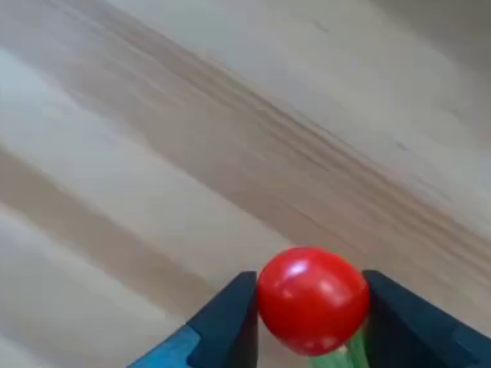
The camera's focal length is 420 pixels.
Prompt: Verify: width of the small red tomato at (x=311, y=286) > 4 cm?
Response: No

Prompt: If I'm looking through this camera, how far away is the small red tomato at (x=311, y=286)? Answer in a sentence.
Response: The estimated depth of the small red tomato at (x=311, y=286) from the camera is 0.090 m.

